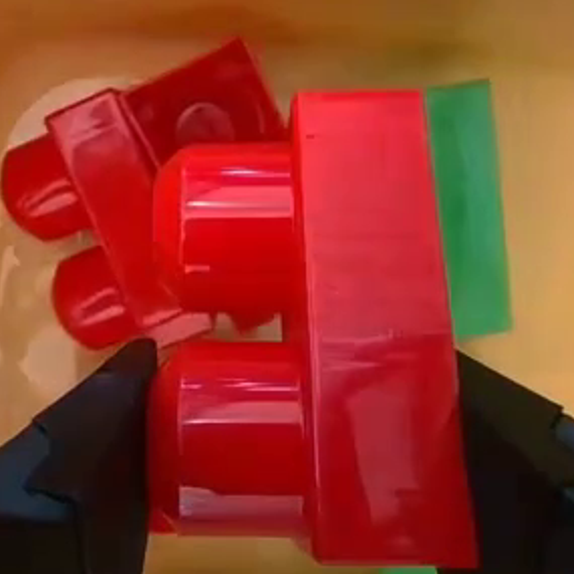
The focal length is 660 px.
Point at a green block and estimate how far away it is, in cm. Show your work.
Pixel: (460, 103)
Edge pixels: (457, 85), (484, 334)
Apparent size = √((484 - 457)² + (334 - 85)²) = 250 px
Actual size ≈ 6.7 cm
Distance from the camera = focal length · actual size / apparent size = 660 · 6.7 / 250 = 17.7 cm
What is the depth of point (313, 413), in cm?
7.8
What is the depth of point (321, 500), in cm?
7.6
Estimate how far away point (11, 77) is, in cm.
17.8
